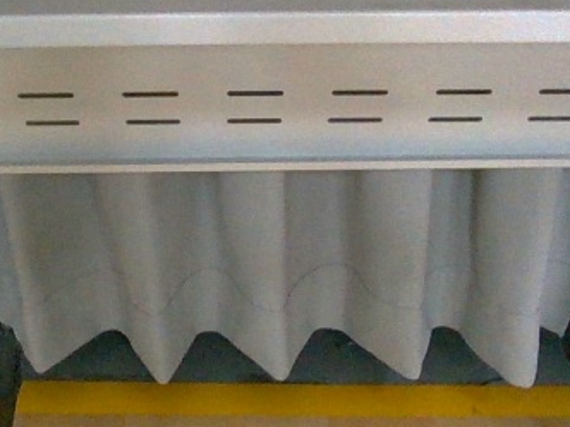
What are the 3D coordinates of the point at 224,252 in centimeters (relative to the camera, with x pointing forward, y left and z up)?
(80.2, 7.2, -4.6)

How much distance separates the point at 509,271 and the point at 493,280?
0.019 metres

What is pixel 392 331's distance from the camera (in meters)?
0.745

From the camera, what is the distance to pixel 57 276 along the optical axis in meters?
0.756

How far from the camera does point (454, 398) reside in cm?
82.4

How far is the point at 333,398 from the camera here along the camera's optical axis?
2.714 feet

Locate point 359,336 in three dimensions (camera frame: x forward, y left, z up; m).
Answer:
(0.764, -0.079, -0.133)

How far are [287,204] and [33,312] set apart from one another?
0.988ft

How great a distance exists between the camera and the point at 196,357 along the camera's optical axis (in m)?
0.809

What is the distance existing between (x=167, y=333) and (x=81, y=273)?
0.131 metres

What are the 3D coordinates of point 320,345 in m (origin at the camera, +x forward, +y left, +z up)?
(0.827, -0.039, -0.156)

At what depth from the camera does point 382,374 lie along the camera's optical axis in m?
0.848

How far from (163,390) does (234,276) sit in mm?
158

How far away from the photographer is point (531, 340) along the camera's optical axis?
0.734m

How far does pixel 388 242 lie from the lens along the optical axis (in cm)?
77.6

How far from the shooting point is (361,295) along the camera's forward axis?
30.79 inches

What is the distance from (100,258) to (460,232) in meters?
0.420

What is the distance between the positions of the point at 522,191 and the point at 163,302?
39.7 cm
